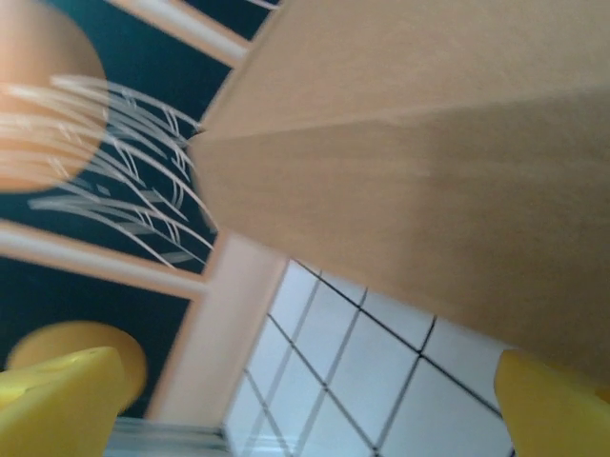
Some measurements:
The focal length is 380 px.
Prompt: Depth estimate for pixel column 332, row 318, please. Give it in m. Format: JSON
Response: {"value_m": 0.458}

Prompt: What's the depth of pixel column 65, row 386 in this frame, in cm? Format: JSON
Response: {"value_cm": 7.3}

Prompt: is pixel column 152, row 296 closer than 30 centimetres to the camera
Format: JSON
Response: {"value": false}

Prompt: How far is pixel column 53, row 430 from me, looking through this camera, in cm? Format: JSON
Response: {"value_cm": 7.0}

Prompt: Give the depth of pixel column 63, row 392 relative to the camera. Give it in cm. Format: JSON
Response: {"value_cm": 7.3}

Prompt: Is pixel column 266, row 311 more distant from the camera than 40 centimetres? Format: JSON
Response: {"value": true}

